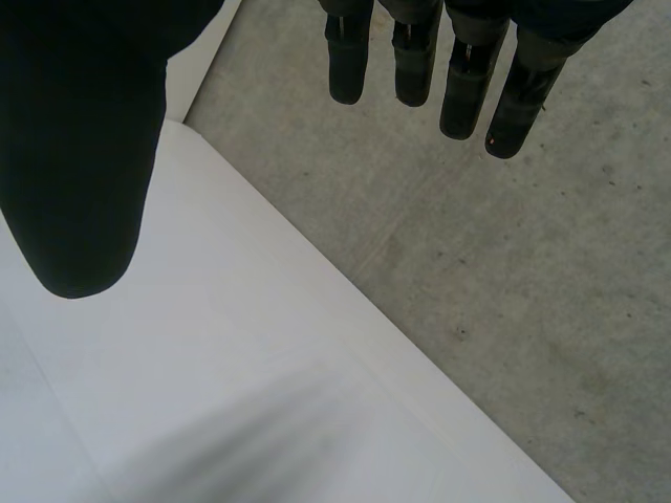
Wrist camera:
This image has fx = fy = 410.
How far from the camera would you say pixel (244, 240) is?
68.2 centimetres
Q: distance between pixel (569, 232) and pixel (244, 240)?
50.0 centimetres
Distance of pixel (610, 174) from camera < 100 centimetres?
yep
